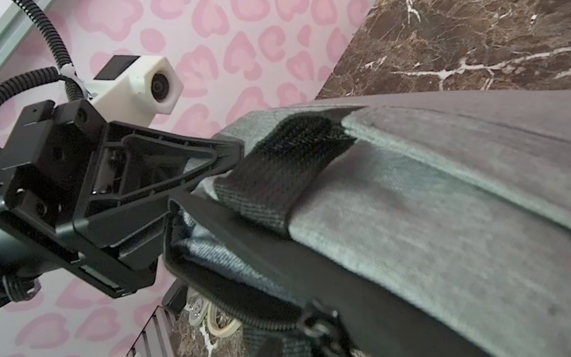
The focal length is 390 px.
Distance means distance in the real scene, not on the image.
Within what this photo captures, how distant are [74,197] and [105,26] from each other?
47.6cm

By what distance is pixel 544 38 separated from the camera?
37.2cm

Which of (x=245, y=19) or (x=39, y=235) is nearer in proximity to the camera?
(x=39, y=235)

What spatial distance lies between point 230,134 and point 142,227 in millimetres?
68

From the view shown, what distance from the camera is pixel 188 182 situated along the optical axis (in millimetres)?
216

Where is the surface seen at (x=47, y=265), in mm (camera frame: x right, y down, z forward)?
(-124, 41, 235)

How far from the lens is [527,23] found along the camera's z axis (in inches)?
15.60

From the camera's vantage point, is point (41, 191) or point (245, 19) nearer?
point (41, 191)

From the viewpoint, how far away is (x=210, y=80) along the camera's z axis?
689 millimetres

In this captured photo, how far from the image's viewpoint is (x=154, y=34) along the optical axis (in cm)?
63.4

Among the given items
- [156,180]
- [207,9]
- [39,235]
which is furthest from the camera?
[207,9]

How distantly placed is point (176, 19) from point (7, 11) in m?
0.21

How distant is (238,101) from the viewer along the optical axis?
718 millimetres

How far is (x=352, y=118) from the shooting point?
0.352 feet

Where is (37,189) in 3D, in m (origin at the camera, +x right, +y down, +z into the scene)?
(-0.120, 0.004, 0.214)

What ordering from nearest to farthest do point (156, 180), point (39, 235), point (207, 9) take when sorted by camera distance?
point (39, 235)
point (156, 180)
point (207, 9)

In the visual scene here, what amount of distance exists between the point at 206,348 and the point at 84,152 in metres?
0.43

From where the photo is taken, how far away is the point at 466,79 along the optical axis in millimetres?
429

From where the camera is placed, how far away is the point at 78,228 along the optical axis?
0.667 feet

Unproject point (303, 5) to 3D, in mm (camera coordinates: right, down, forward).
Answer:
(36, -304, 713)

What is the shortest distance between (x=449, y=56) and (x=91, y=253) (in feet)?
1.43

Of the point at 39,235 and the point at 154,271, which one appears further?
the point at 154,271

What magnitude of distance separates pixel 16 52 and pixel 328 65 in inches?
19.35
